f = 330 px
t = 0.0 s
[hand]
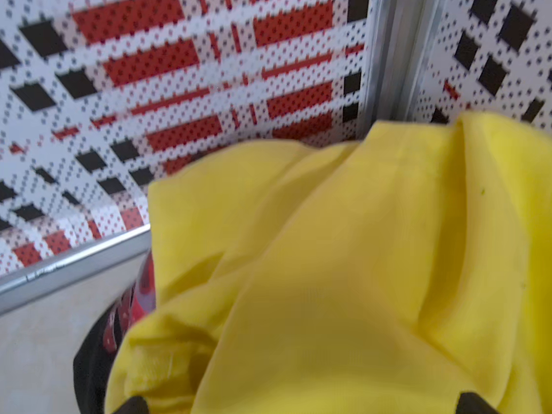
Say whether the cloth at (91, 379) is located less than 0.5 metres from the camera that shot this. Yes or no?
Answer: yes
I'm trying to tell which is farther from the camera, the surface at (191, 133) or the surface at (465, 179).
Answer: the surface at (191, 133)
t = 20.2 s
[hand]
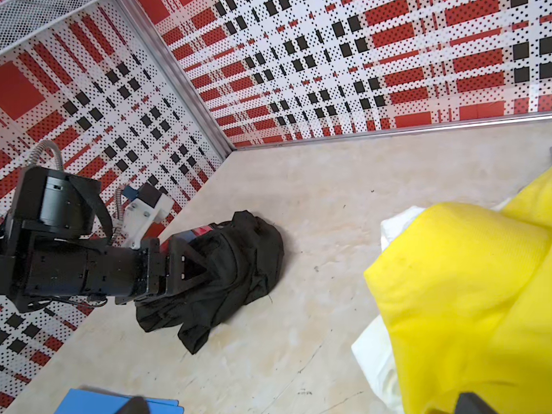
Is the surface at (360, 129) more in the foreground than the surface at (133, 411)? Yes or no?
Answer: no
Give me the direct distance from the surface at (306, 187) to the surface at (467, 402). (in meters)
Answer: approximately 0.519 metres
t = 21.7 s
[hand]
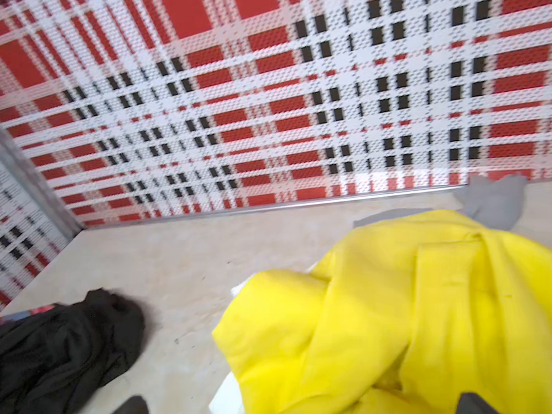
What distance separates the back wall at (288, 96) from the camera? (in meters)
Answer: approximately 0.584 metres
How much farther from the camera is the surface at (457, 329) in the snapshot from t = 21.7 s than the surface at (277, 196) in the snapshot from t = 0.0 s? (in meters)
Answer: 0.032 metres
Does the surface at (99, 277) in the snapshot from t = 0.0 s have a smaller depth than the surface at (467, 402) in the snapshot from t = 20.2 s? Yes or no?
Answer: no
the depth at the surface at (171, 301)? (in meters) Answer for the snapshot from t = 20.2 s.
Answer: approximately 0.468 metres
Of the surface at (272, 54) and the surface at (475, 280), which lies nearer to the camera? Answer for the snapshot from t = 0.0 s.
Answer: the surface at (475, 280)
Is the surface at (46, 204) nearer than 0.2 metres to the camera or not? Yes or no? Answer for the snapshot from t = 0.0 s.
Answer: no
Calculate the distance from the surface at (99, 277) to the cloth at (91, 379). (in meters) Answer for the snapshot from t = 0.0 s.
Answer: approximately 0.107 metres
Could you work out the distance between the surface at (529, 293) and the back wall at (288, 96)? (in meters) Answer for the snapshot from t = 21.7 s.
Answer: approximately 0.463 metres
